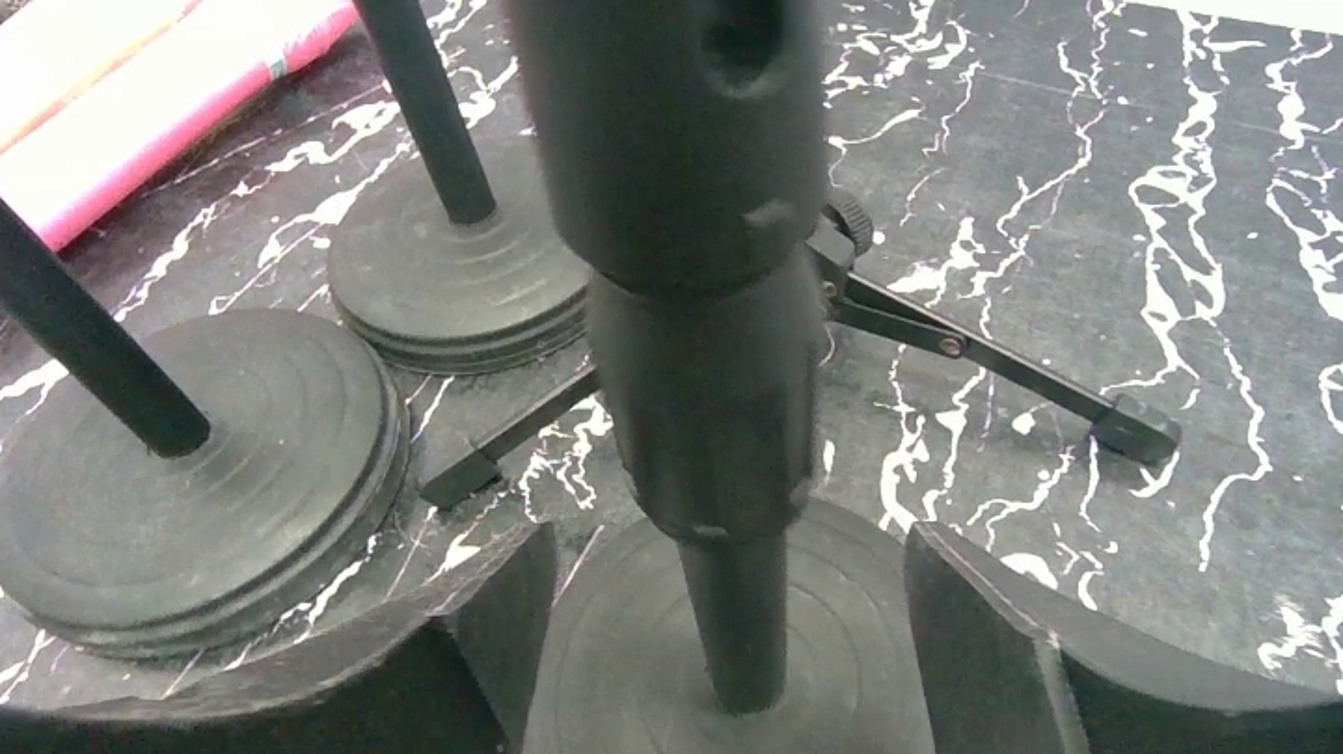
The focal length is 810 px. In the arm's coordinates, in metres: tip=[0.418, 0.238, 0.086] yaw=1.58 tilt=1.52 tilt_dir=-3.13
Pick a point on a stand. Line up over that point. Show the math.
Stand: at (746, 624)
Where the gripper would land: (745, 674)
Offset right in the picture ≈ 0.003 m
Offset up in the picture ≈ -0.018 m, ignoring height (the point only appears above the landing spot because of the viewpoint)
Picture right, in the arm's axes = (cos(yaw), sin(yaw)) = (cos(1.58), sin(1.58)) = (-0.009, 1.000)
Picture up, in the arm's axes = (-sin(yaw), cos(yaw)) = (-1.000, -0.009)
Move = offset right × picture right + offset up × picture up = 0.003 × (-0.009, 1.000) + (-0.018) × (-1.000, -0.009) = (0.018, 0.003) m
Goal = tip + move = (0.418, 0.238) + (0.018, 0.003) = (0.436, 0.241) m
Distance to move = √(0.018² + 0.003²) = 0.018 m
Lined up before moving (within 0.02 m)? 0.018 < 0.02, so yes
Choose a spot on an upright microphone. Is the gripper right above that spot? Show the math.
Upright microphone: at (671, 131)
Where the gripper would land: (745, 674)
Offset right in the picture ≈ 0.002 m
Offset up in the picture ≈ -0.024 m, ignoring height (the point only appears above the landing spot because of the viewpoint)
Picture right, in the arm's axes = (cos(yaw), sin(yaw)) = (cos(1.58), sin(1.58)) = (-0.009, 1.000)
Picture up, in the arm's axes = (-sin(yaw), cos(yaw)) = (-1.000, -0.009)
Move = offset right × picture right + offset up × picture up = 0.002 × (-0.009, 1.000) + (-0.024) × (-1.000, -0.009) = (0.024, 0.002) m
Goal = tip + move = (0.418, 0.238) + (0.024, 0.002) = (0.442, 0.240) m
Distance to move = √(0.024² + 0.002²) = 0.024 m
Lined up (within 0.02 m)? 0.024 ≥ 0.02, so no
